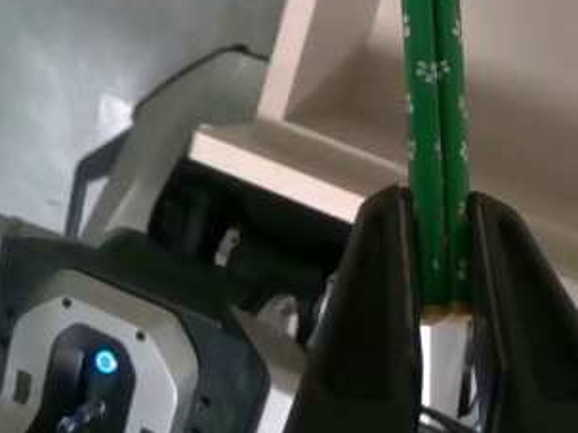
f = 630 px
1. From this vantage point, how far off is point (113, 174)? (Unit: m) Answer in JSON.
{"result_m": 0.808}
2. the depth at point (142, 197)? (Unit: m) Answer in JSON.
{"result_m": 0.782}
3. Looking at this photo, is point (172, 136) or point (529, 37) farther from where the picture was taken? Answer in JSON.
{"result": "point (172, 136)"}
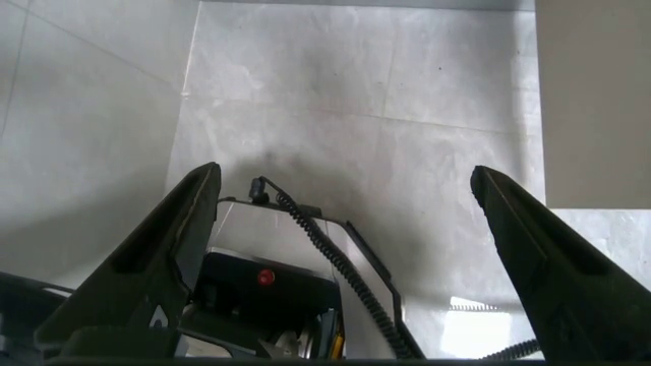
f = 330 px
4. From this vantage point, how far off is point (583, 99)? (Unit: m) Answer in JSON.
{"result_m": 0.449}
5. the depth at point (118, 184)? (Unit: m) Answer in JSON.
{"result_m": 0.766}
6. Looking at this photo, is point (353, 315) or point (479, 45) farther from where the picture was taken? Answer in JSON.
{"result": "point (479, 45)"}
